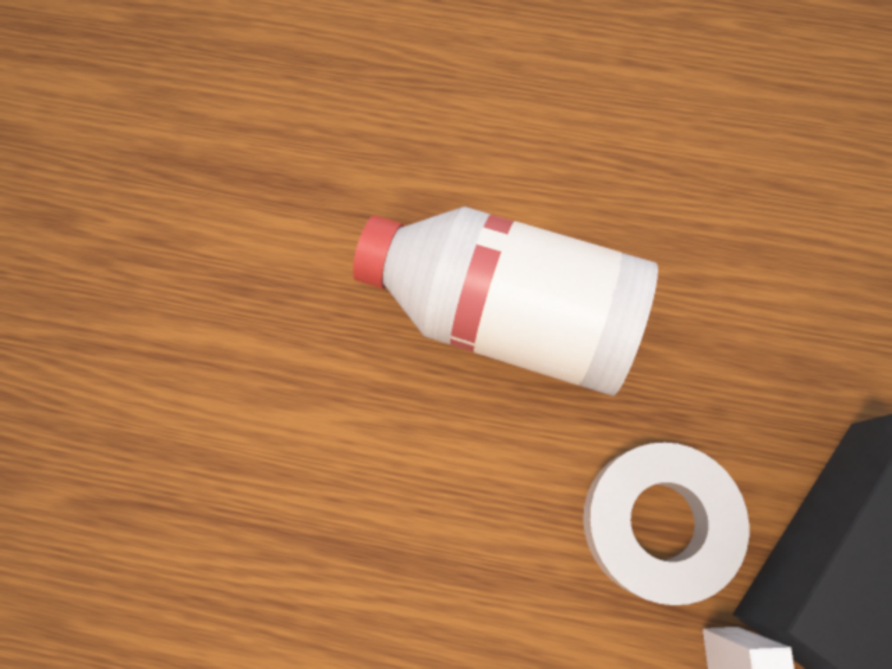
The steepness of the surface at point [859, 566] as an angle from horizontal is 0 deg.
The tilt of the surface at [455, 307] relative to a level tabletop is 43 deg.
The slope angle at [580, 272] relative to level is 14 deg.
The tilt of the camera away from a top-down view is 15 deg.
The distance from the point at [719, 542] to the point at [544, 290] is 0.126 m.
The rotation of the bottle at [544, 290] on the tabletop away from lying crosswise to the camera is 18 deg.
